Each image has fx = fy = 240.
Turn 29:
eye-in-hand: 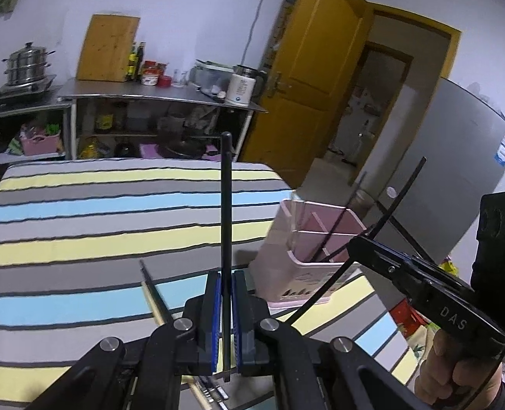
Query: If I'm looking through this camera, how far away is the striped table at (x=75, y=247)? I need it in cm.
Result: 29.1 centimeters
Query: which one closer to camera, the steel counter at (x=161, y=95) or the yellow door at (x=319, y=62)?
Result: the steel counter
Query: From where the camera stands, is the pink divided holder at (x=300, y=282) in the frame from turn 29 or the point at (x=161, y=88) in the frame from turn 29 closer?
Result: the pink divided holder at (x=300, y=282) in the frame from turn 29
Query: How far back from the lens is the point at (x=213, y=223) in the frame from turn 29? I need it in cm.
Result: 45.6 centimeters
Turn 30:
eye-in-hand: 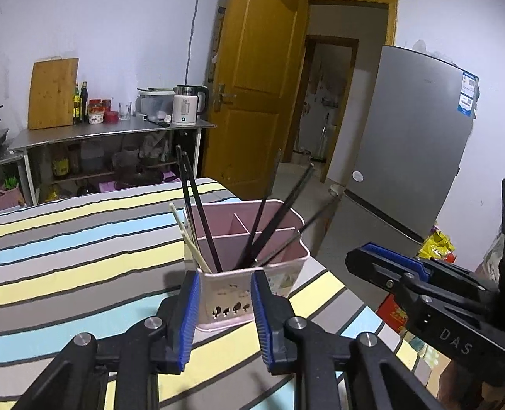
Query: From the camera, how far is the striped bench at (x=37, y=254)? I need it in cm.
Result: 29.1 centimeters
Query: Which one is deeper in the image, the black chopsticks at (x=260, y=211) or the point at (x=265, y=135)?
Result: the point at (x=265, y=135)
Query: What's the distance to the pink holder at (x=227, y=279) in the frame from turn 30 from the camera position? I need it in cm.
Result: 24.6 centimeters
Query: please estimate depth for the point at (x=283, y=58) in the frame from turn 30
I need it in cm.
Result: 162.6 centimeters
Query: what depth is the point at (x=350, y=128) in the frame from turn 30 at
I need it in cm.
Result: 271.2 centimeters
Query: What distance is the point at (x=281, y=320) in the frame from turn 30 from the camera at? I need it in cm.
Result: 8.0 centimeters
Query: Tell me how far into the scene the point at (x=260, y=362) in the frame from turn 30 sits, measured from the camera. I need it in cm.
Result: 25.4 centimeters
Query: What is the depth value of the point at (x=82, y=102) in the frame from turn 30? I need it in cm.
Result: 109.0 centimeters
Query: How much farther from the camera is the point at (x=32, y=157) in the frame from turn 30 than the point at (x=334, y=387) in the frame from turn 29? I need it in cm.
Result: 80.8 centimeters
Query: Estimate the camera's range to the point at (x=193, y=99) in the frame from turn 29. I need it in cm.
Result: 114.4 centimeters
